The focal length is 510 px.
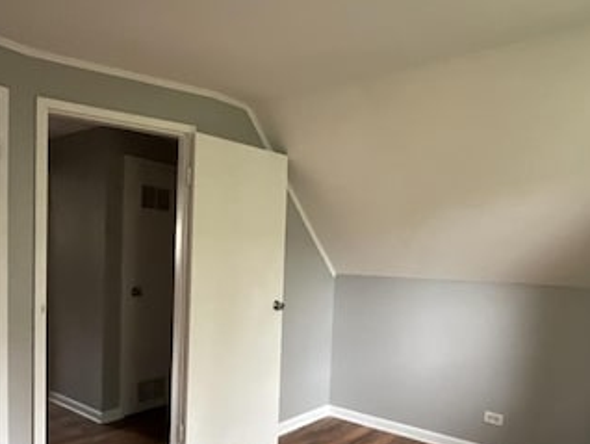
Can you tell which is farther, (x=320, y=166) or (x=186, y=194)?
(x=320, y=166)

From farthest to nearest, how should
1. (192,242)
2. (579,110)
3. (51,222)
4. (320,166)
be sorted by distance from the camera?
1. (51,222)
2. (320,166)
3. (192,242)
4. (579,110)

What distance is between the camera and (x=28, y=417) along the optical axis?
7.64ft

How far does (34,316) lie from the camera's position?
2380 mm

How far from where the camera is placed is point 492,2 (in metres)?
2.00

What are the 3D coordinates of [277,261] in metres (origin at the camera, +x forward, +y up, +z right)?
(3.34, -0.27, -0.13)

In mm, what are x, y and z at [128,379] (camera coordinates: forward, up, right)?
(3722, -1233, -1298)

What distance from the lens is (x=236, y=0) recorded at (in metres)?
2.00

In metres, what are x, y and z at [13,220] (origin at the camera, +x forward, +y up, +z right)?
(2.34, 0.00, -1.34)

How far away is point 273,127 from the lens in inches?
135

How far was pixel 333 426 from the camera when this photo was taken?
3768mm

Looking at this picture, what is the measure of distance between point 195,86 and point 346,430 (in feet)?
8.61

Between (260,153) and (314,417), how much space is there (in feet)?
6.84

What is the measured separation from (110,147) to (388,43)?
2214 millimetres

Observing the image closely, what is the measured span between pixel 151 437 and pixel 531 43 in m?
3.13

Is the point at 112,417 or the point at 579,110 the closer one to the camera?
the point at 579,110

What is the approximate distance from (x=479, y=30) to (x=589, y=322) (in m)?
1.87

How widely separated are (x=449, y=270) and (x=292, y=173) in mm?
1255

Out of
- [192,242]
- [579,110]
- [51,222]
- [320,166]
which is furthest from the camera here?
[51,222]

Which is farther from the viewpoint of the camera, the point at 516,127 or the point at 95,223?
the point at 95,223

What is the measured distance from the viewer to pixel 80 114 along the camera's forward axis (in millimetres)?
2607

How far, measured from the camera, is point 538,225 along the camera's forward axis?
2909 millimetres

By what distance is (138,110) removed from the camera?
2.81 m
